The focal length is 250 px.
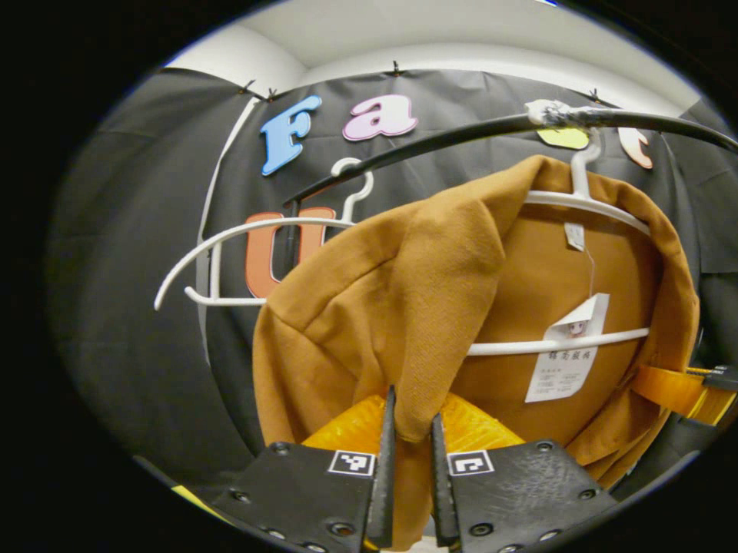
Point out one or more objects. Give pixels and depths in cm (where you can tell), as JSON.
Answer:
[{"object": "black rail", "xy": [616, 119]}, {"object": "bare white hanger", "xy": [232, 261]}, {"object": "white paper tag", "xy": [566, 357], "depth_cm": 11.3}]

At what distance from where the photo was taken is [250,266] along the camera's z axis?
25.07 inches

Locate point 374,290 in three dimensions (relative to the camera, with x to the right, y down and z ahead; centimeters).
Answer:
(0.3, 0.8, 11.7)

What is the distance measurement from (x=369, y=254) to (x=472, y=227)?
49 mm

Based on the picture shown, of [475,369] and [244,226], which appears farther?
[244,226]

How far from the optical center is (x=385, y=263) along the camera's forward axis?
0.115 meters

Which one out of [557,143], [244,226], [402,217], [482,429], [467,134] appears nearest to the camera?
[482,429]

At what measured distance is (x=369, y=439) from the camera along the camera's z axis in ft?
0.249

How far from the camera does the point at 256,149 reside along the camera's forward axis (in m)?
0.669

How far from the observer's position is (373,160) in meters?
0.221

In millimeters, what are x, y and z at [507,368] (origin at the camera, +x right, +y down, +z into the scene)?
(82, 64, 122)

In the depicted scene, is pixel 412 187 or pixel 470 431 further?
pixel 412 187

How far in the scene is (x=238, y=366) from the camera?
0.660 metres

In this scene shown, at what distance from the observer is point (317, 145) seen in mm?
603

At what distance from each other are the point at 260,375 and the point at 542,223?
188mm

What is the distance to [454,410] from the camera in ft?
0.307

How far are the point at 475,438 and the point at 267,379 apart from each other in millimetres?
113

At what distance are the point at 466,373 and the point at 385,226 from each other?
0.104 meters
